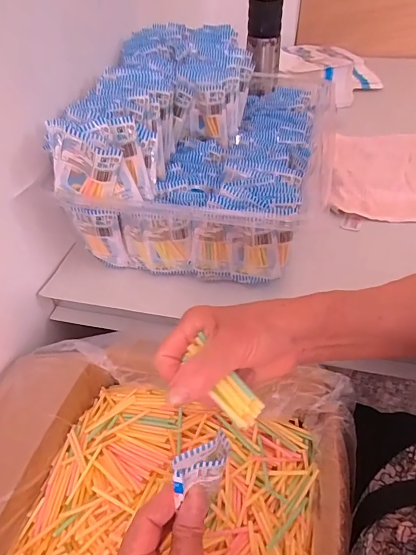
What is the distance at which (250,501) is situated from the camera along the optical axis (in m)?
0.34

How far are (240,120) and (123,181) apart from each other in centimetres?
29.4

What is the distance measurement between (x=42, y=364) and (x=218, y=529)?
26.0 centimetres

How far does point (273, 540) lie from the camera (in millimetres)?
314

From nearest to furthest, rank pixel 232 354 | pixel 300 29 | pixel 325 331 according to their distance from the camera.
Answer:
pixel 232 354 → pixel 325 331 → pixel 300 29

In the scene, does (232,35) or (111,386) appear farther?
(232,35)

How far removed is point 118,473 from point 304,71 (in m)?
0.96

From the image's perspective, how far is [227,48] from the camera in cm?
63.4

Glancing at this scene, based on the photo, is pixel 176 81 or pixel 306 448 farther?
pixel 176 81

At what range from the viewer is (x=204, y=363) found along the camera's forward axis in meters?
0.25

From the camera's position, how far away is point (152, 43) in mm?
628

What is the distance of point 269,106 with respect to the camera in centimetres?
67.0

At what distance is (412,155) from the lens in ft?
2.23

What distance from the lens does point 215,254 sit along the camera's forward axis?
47.7cm

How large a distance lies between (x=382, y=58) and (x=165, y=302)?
1.22 m

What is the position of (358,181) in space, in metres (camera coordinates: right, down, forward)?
(0.256, -0.160, 0.658)

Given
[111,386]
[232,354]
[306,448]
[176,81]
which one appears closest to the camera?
[232,354]

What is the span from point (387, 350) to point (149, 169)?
0.34 meters

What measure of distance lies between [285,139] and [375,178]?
0.18m

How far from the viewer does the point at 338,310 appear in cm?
28.8

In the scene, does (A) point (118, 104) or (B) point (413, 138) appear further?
(B) point (413, 138)

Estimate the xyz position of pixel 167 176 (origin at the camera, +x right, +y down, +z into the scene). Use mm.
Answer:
(-54, -132, 524)

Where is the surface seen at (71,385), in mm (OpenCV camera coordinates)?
(-144, 115, 397)
